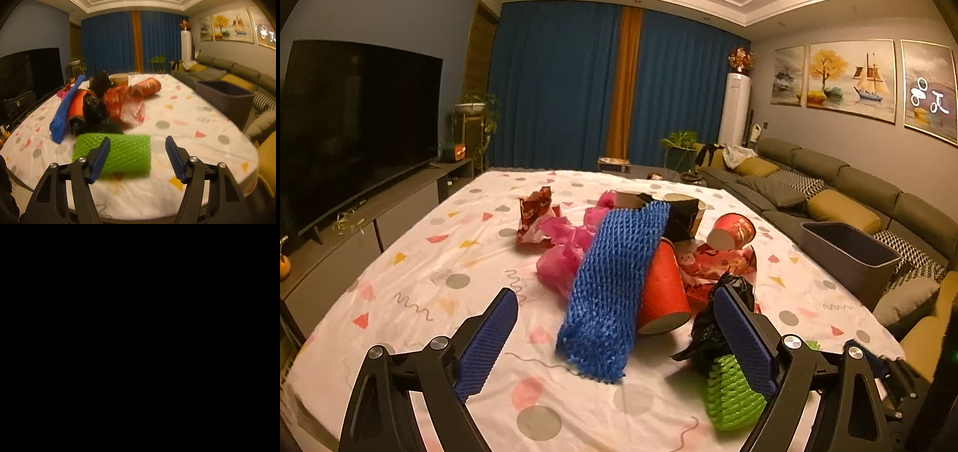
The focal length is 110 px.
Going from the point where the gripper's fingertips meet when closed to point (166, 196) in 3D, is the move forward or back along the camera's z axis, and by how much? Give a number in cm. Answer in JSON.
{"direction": "back", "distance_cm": 3.1}

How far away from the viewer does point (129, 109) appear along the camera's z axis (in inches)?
9.78

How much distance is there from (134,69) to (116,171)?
3.42m

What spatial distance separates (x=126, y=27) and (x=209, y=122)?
3554 mm

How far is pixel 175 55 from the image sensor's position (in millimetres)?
3027

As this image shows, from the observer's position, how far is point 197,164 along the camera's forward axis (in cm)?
6.4

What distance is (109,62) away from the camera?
3.04 metres

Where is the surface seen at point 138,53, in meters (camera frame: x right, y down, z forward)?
(0.035, -1.850, 2.977)

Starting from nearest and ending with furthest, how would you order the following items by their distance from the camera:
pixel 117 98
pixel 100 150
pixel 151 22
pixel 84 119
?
pixel 100 150 < pixel 84 119 < pixel 117 98 < pixel 151 22

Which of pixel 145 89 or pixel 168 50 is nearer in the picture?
pixel 145 89

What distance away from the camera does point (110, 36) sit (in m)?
2.62

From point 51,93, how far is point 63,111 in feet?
6.02

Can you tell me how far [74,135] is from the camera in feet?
0.68

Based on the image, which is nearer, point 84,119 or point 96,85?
point 84,119

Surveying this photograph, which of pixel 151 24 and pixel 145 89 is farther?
pixel 151 24

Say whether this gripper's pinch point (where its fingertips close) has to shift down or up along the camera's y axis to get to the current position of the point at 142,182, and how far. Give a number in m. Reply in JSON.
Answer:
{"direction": "down", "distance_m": 0.057}

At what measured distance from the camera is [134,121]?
242 millimetres

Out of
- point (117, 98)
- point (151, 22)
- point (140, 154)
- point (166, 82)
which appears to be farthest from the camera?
point (151, 22)

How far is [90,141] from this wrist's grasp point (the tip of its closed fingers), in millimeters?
69

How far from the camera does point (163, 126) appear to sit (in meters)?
0.22

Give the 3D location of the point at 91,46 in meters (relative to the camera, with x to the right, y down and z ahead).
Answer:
(-1.468, -2.129, 2.707)

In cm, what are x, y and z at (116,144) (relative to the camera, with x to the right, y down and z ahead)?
(-2.7, 4.1, 12.9)

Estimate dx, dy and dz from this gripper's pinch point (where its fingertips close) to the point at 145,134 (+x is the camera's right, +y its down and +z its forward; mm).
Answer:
(15, 5, 77)

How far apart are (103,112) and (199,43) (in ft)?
11.73

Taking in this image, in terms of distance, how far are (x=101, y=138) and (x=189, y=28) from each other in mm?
3956

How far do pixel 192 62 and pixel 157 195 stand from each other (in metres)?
3.00

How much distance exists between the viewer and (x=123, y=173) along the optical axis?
0.13 meters
